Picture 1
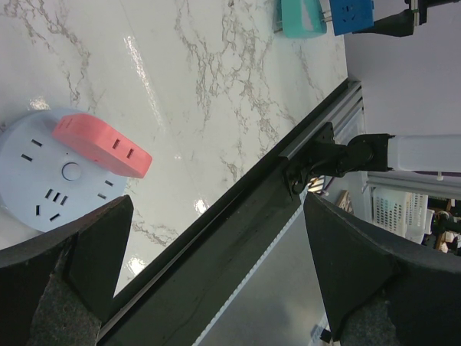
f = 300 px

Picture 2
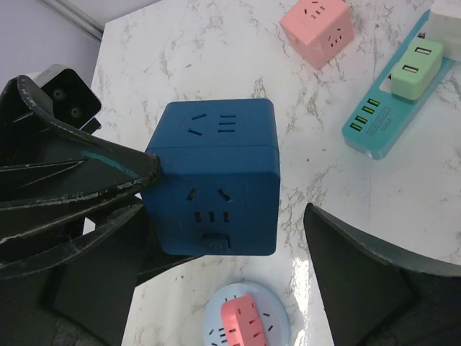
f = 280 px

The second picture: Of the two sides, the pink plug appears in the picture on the right.
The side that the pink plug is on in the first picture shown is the left.
